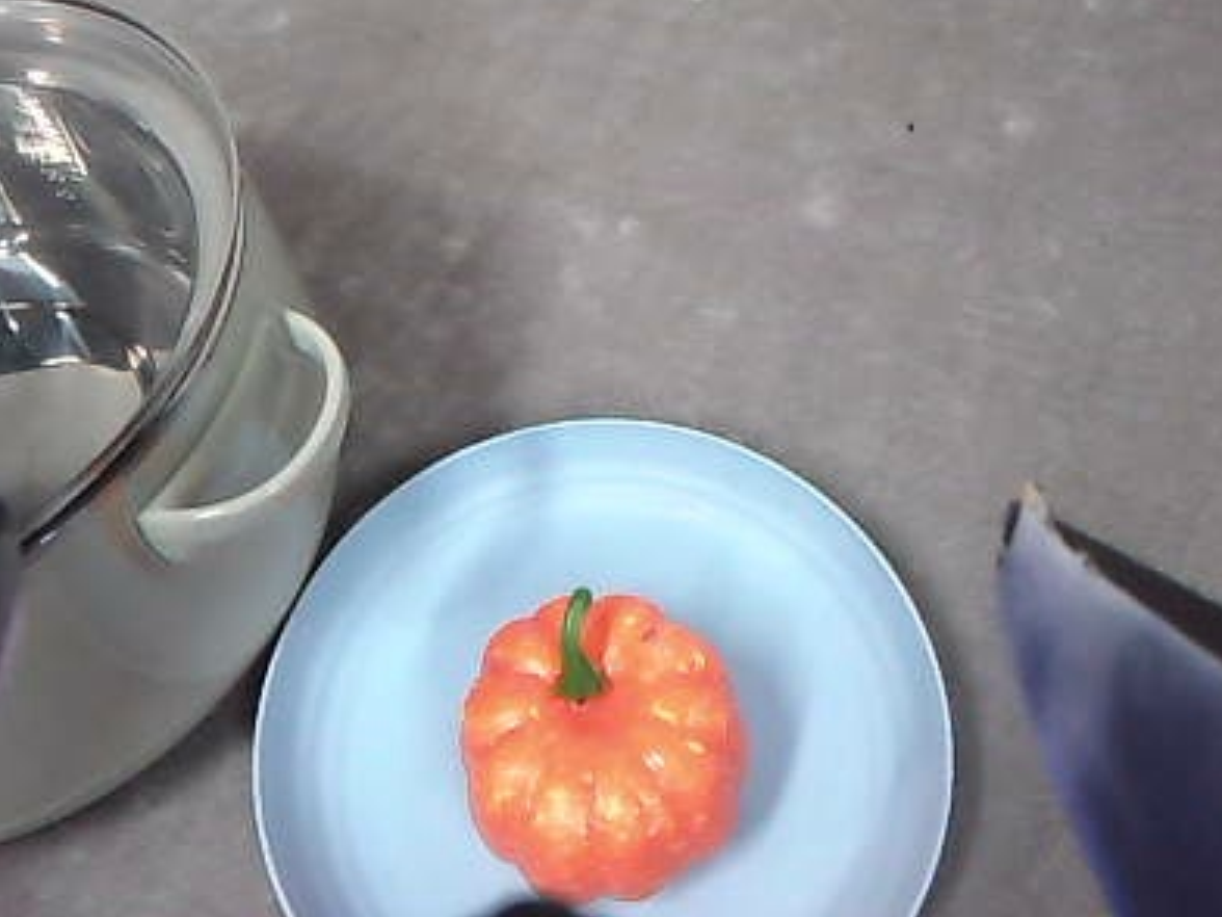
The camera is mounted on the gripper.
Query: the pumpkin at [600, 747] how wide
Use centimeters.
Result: 7.5 cm
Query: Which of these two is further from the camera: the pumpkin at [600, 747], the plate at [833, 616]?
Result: the plate
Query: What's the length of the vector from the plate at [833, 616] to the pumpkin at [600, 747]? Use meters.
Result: 0.102 m
